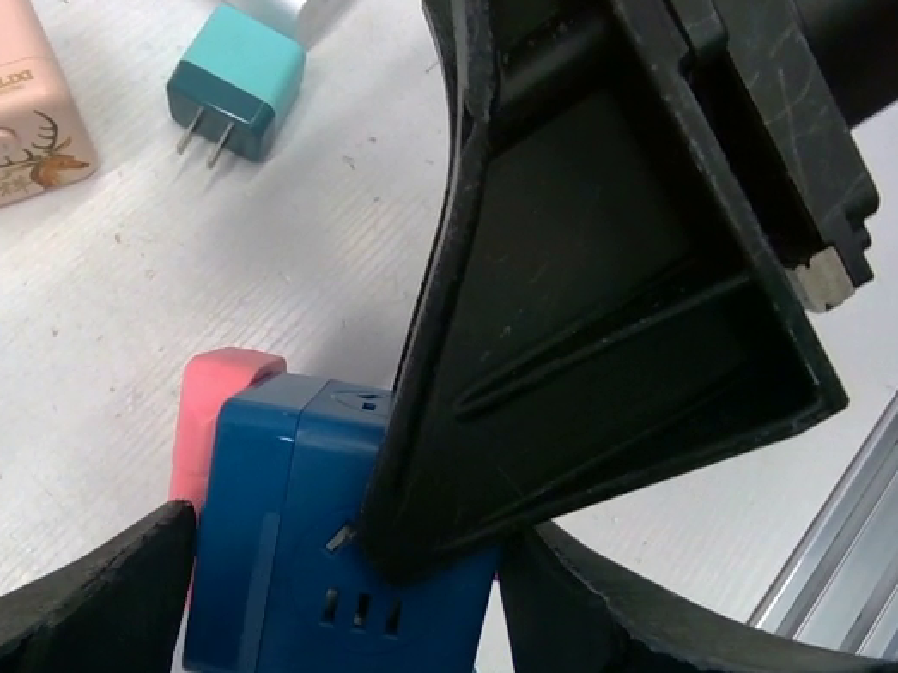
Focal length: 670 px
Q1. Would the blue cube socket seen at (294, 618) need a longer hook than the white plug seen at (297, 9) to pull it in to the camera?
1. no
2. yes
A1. 1

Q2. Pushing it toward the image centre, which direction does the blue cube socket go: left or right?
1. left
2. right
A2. 2

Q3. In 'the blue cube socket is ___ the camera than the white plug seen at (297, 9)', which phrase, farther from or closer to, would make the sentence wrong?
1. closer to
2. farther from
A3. 2

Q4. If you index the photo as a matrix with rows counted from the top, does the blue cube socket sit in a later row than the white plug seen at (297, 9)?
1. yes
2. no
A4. 1

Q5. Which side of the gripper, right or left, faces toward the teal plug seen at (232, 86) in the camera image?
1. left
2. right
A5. 1

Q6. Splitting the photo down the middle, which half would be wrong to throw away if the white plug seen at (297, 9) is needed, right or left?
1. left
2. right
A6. 1

